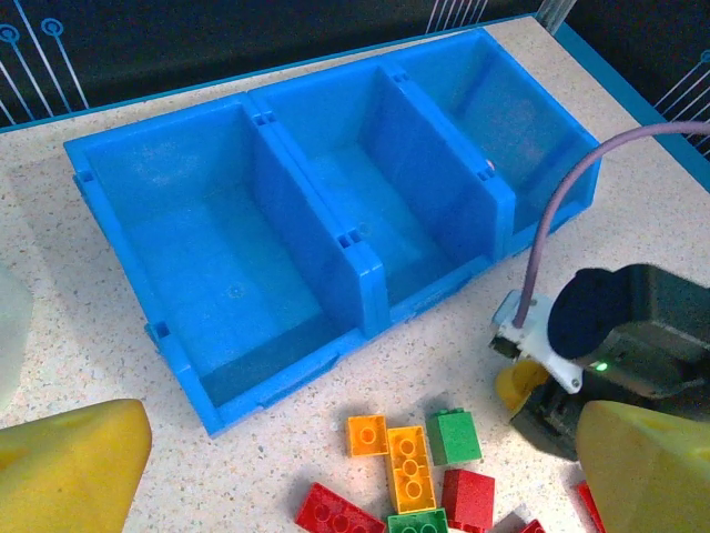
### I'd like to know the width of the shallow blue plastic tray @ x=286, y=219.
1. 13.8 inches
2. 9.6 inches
2

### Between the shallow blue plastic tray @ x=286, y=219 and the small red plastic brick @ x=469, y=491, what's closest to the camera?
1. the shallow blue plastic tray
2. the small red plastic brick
2

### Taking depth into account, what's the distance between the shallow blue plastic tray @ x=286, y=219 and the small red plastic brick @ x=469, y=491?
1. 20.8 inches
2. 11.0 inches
2

